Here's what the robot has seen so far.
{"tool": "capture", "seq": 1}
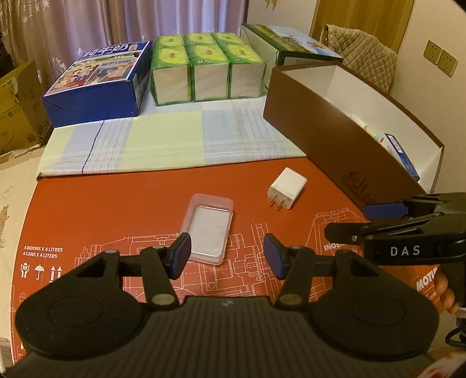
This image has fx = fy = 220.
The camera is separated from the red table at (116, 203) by 29.6 centimetres.
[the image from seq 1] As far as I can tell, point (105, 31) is 95.3 centimetres from the camera.
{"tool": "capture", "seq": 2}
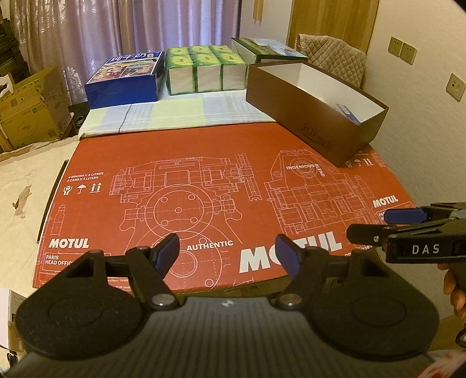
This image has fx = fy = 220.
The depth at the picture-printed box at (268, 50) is 63.0 centimetres.
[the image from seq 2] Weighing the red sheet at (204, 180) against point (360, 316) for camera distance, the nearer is point (360, 316).
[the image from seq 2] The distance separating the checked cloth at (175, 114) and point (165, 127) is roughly 6.7 centimetres.
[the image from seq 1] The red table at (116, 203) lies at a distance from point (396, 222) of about 33.7 centimetres.
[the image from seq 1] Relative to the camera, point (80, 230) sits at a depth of 26.2 centimetres.
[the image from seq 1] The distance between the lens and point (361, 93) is 42.5 centimetres.
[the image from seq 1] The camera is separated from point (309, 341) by 4.2 centimetres.
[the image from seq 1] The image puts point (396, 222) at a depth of 12.2 centimetres.
